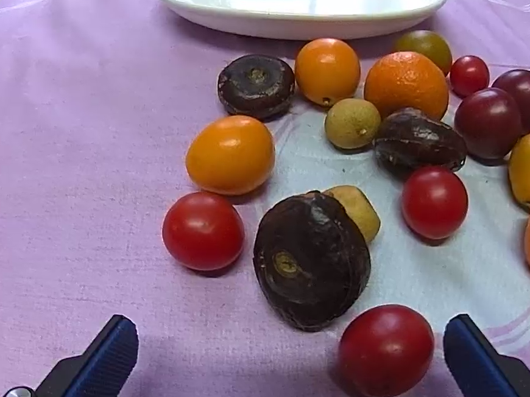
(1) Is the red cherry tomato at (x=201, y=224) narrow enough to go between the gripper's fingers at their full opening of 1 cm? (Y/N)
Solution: N
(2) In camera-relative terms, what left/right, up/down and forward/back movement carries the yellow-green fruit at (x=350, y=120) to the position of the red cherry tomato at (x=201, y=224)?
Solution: Left by 6.0 cm / down by 4.8 cm / back by 4.2 cm
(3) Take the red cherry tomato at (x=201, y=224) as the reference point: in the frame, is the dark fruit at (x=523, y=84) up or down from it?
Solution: Up
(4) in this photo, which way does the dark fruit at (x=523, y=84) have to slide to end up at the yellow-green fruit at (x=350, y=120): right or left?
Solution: Left
